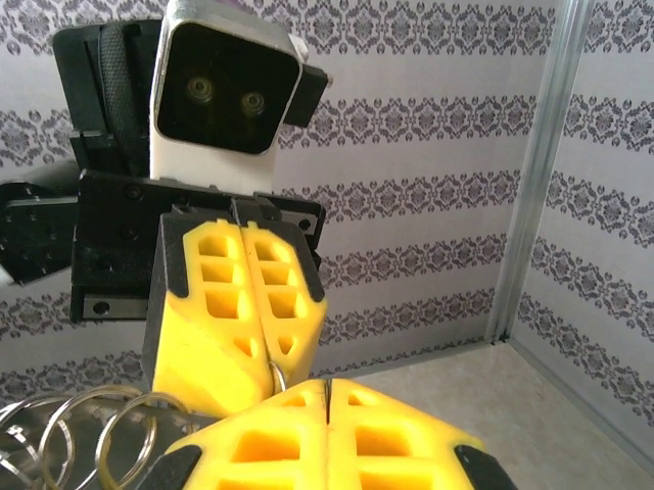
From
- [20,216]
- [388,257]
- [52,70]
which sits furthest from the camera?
[388,257]

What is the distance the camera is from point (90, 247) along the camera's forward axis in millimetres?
145

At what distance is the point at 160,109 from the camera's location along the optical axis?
0.428ft

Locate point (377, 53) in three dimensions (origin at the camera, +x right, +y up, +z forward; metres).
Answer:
(0.076, 0.295, 0.602)

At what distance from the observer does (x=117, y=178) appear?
13.9 cm

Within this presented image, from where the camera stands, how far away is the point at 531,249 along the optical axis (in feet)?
2.725

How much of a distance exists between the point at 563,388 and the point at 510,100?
1.795 feet

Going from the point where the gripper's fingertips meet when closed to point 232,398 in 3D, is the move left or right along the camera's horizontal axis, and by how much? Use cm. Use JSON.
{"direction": "left", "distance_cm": 2.6}

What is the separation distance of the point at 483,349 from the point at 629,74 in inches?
21.96

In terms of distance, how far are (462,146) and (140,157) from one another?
0.622 m

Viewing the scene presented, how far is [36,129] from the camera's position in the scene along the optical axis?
1.703ft

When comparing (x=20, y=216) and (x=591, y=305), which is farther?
(x=591, y=305)

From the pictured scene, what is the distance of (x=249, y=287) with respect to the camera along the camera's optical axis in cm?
12.2

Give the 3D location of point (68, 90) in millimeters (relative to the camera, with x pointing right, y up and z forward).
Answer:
(-131, 80, 201)

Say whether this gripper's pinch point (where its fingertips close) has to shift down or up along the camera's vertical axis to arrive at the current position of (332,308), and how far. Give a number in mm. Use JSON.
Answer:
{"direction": "down", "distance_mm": 81}

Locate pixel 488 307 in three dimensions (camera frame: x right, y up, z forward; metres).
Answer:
(0.369, -0.134, 0.915)

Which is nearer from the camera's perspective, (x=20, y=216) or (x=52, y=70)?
(x=20, y=216)

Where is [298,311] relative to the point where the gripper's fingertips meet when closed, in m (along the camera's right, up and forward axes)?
(-0.010, 0.016, 0.034)

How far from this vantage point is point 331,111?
2.036 feet

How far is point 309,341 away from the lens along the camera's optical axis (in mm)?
118

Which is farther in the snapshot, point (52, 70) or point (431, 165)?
point (431, 165)

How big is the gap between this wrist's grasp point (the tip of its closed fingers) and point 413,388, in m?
0.722

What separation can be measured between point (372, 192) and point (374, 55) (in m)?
0.217

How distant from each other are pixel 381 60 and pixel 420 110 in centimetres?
10.6

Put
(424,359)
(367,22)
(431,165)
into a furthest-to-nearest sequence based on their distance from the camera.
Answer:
(424,359) → (431,165) → (367,22)

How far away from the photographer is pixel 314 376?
85.0 centimetres

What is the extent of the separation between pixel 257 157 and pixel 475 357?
796 millimetres
